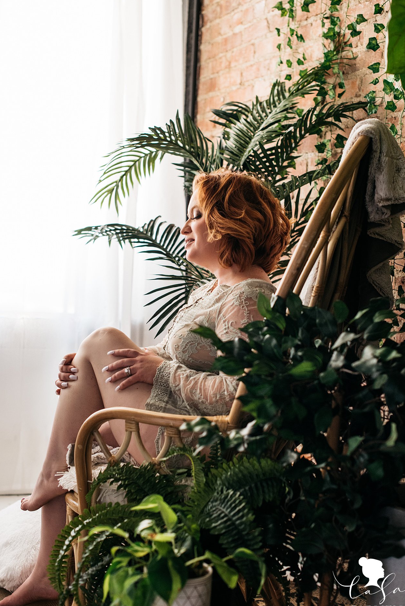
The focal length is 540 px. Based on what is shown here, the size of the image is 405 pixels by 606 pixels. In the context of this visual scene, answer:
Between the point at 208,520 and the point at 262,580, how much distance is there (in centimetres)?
13

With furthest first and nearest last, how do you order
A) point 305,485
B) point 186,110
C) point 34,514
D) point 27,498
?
point 186,110, point 34,514, point 27,498, point 305,485

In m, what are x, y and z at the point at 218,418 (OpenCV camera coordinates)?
(0.03, 0.23, 1.06)

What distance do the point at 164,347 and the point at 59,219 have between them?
1.32 meters

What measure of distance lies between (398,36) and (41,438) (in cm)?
232

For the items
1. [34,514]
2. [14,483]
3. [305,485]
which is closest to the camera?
[305,485]

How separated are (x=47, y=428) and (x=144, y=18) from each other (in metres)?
2.29

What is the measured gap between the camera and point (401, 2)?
1.15 m

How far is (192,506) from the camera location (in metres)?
0.92

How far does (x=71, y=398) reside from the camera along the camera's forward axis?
1.44 meters

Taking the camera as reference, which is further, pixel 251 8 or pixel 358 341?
pixel 251 8

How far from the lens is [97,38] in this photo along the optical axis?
2.81 meters

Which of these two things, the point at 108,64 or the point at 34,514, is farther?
the point at 108,64

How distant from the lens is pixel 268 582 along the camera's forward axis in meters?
1.13

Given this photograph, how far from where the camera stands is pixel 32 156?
8.77ft

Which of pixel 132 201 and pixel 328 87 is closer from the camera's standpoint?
pixel 328 87

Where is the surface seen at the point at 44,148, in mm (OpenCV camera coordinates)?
(-793, -778, 2699)

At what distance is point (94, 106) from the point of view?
2.82 m

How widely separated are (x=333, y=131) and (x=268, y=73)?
2.07ft

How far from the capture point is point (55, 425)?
146 cm

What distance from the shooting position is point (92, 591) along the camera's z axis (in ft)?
3.11

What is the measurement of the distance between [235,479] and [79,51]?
8.38 ft

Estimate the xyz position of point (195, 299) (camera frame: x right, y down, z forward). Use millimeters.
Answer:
(-24, -12, 1763)
